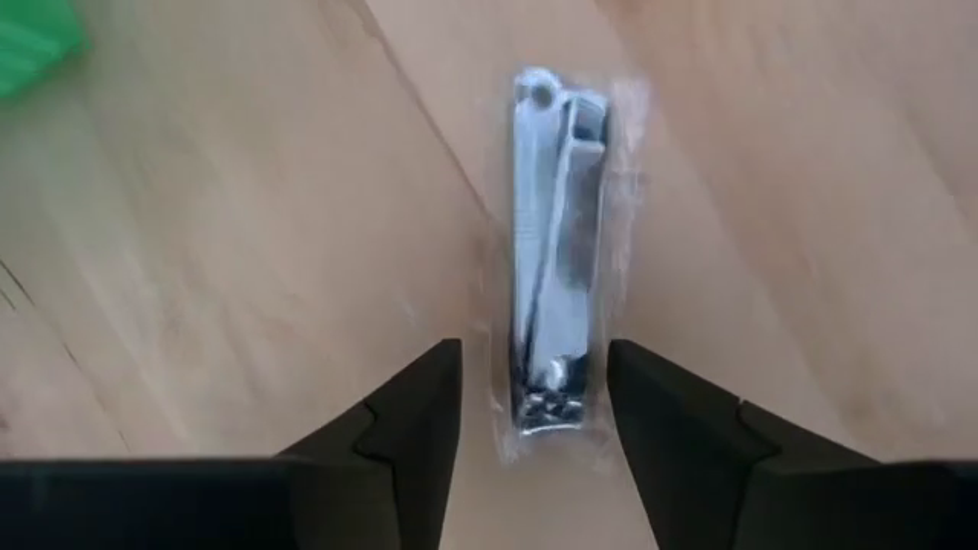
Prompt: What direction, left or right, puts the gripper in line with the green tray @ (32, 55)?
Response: Left.

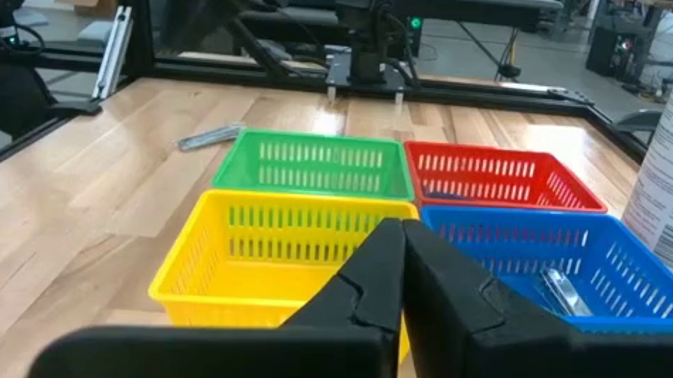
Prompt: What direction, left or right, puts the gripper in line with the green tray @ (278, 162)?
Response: Left.

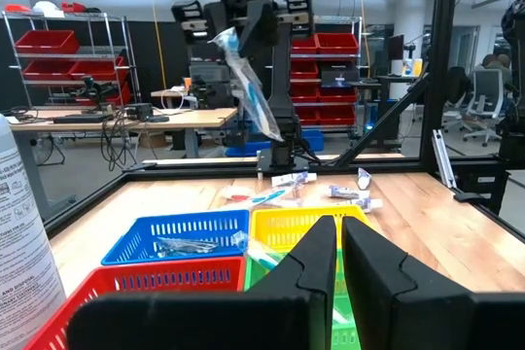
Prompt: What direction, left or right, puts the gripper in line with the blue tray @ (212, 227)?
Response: Left.

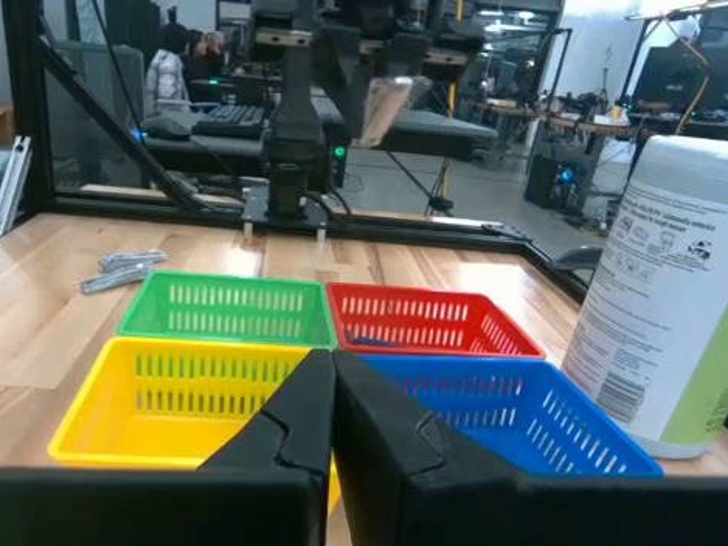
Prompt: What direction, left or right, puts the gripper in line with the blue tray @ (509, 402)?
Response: Right.

